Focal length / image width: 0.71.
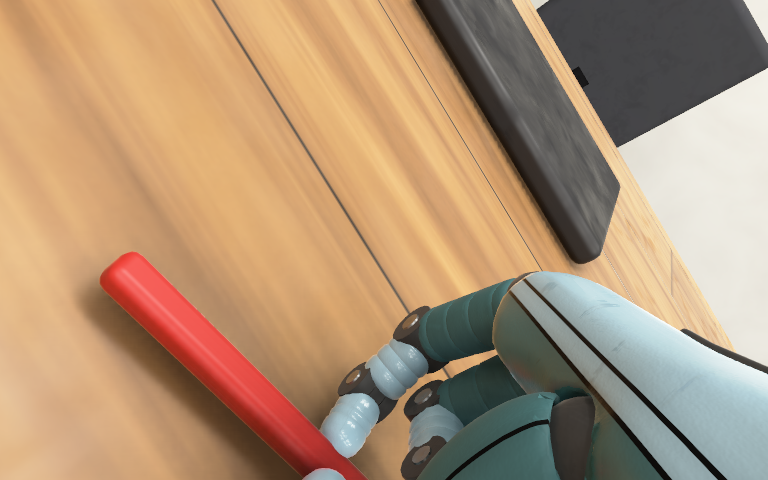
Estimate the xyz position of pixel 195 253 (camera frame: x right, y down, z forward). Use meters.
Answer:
(-0.049, 0.004, 0.144)

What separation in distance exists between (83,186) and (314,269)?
7.1 centimetres

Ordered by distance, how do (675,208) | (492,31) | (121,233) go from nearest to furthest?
(121,233) < (492,31) < (675,208)

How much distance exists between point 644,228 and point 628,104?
1.125 metres

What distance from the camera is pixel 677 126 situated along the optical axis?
234.4 cm

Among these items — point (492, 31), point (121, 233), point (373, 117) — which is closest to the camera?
point (121, 233)

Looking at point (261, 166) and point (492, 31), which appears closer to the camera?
point (261, 166)

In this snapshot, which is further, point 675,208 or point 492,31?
point 675,208

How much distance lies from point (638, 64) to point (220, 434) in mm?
1691

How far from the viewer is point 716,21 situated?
4.706 ft

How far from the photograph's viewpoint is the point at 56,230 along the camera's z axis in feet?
0.390

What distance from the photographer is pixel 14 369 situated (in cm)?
10.2

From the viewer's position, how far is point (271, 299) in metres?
0.157

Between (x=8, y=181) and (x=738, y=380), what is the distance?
134 mm

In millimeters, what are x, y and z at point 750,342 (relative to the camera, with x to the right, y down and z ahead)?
(1665, 466, 2502)

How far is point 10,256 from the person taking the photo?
11.0 cm

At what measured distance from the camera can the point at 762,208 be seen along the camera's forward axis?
230.8 cm

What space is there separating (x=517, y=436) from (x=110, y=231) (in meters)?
0.102

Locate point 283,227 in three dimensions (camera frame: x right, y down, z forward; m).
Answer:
(-0.032, -0.004, 0.173)

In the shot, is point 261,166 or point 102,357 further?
point 261,166

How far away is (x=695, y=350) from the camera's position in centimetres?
7.7

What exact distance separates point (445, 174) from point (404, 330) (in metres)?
0.146

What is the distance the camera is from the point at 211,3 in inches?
7.67
